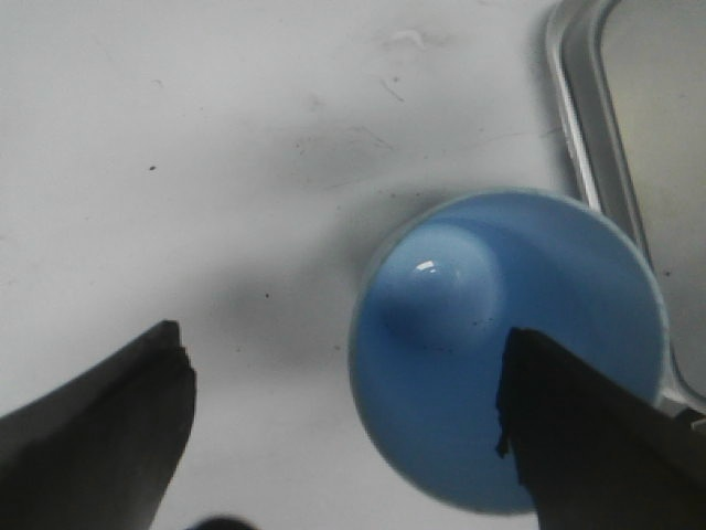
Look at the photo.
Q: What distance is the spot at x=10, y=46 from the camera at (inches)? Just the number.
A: 7.6
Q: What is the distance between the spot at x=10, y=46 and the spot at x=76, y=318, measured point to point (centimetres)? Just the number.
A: 10.0
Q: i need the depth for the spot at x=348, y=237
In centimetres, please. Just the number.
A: 20.6
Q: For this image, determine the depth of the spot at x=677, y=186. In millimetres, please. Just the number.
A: 176
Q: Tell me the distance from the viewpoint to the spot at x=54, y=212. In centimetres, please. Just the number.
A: 19.7
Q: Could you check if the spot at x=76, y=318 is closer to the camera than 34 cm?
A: yes
